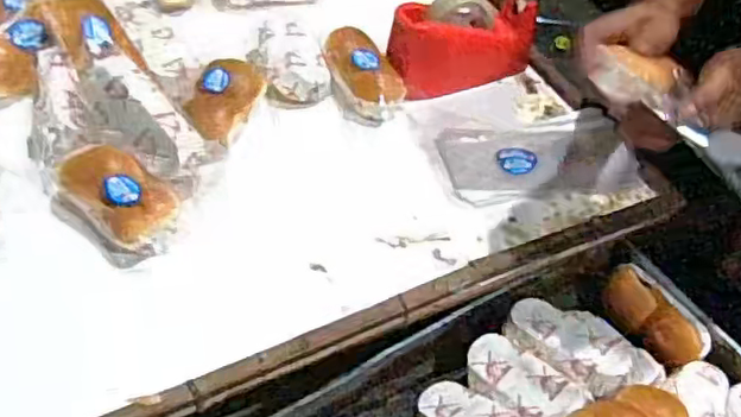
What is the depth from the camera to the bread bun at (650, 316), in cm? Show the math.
Edges: (607, 280), (703, 359)
True size across the line of sight ≈ 15.0 cm
Size in pixels = sqrt((703 - 607)^2 + (359 - 280)^2) = 124 px
Focal length ≈ 730 px
Depth = focal length * true size / size in pixels = 730 * 15.0 / 124 = 88.3 cm
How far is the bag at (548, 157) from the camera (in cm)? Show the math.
Edges: (444, 171), (627, 148)
True size across the line of sight ≈ 22.8 cm
Size in pixels = sqrt((627 - 444)^2 + (171 - 148)^2) = 184 px
Depth = focal length * true size / size in pixels = 730 * 22.8 / 184 = 90.5 cm
